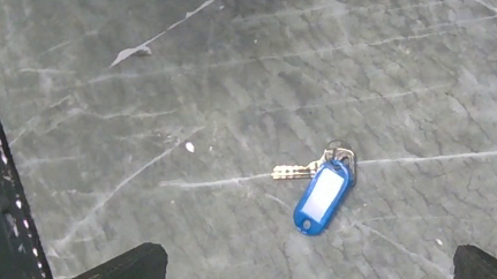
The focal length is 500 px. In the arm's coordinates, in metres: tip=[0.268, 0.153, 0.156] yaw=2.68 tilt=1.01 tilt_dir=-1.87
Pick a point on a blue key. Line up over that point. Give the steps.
Blue key: pixel (331, 182)
Going straight down, the gripper lands at: (381, 255)
Offset right in the image ≈ -0.028 m
Offset up in the image ≈ 0.043 m
Image right, in the arm's axes = (cos(yaw), sin(yaw)) = (cos(2.68), sin(2.68)) = (-0.895, 0.445)
Image up, in the arm's axes = (-sin(yaw), cos(yaw)) = (-0.445, -0.895)
Move = offset right × image right + offset up × image up = -0.028 × (-0.895, 0.445) + 0.043 × (-0.445, -0.895) = (0.006, -0.051) m
Target = tip + move = (0.268, 0.153) + (0.006, -0.051) = (0.274, 0.102) m
Length of the move = √(0.006² + (-0.051)²) = 0.051 m
Lined up to begin with (within 0.02 m)? 0.051 ≥ 0.02, so no
